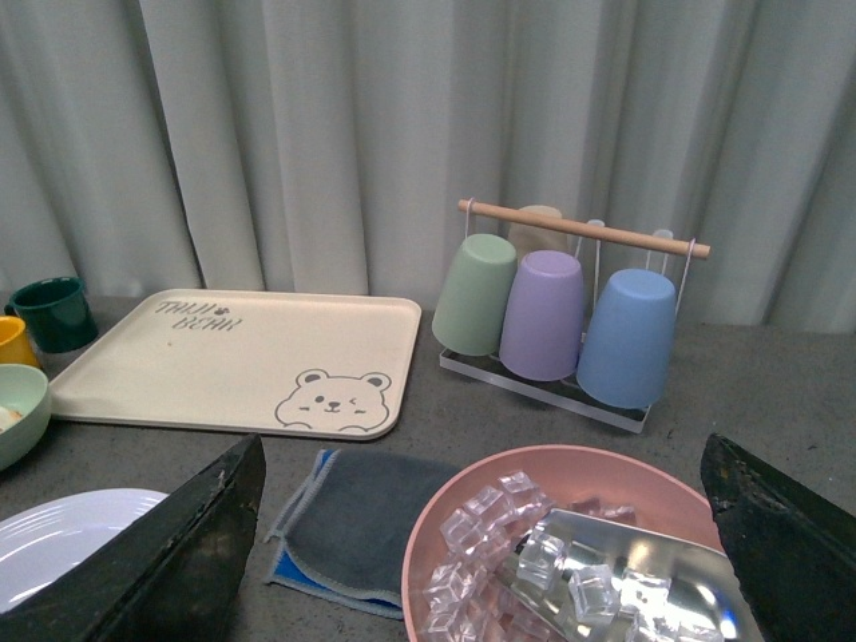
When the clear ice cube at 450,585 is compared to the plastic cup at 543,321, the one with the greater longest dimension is the plastic cup.
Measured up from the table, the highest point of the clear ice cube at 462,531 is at 0.081 m.
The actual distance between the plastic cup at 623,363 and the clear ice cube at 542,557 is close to 0.199 m.
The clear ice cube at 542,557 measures 0.024 m across.
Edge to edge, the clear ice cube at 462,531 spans 0.023 m.
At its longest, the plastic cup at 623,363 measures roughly 0.120 m.
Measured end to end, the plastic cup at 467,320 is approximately 0.123 m.
